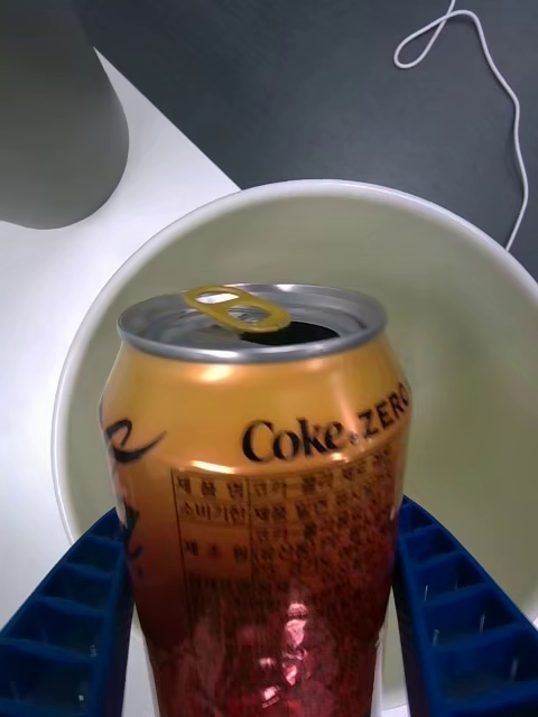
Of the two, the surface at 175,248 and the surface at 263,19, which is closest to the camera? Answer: Pretty sure it's the surface at 175,248.
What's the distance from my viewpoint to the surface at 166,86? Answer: That's 110.5 cm.
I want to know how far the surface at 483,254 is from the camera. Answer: 16.3 cm or so.
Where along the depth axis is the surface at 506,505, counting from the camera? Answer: Looks like 19.7 cm.
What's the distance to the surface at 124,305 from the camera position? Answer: 18.1 cm, roughly.
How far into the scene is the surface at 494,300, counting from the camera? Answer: Around 17.8 cm.
